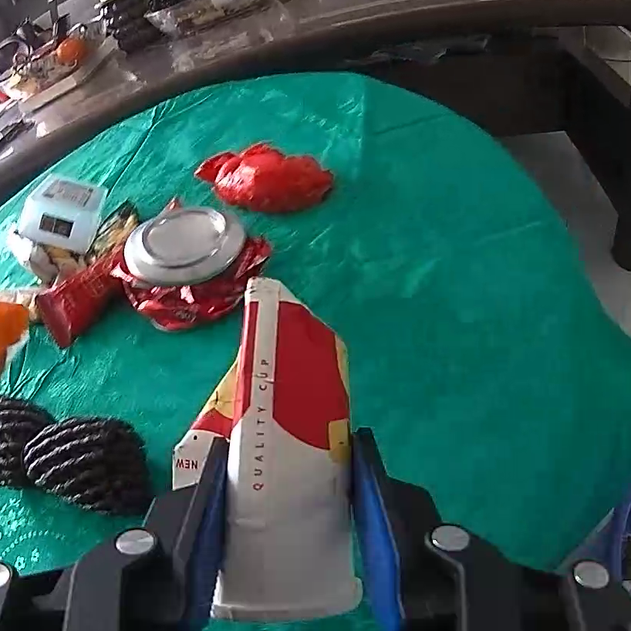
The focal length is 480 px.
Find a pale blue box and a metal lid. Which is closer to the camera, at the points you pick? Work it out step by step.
Pale blue box: at (58, 214), depth: about 31.7 cm
Metal lid: at (184, 245), depth: about 24.2 cm
Compare the depths: 24.2 < 31.7
Closer to the camera: metal lid
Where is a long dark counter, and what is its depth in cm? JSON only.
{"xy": [366, 13], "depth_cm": 45.6}
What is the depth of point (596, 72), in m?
0.58
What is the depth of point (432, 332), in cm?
21.7
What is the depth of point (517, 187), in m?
0.26
